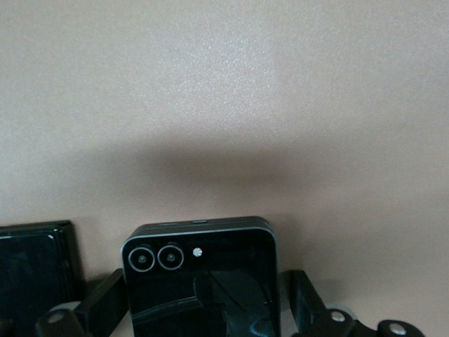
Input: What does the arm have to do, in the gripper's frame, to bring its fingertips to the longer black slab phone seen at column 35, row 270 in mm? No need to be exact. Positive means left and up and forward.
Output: [80, 19, -36]
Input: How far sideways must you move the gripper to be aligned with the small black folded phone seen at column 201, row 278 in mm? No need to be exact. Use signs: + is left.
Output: 1
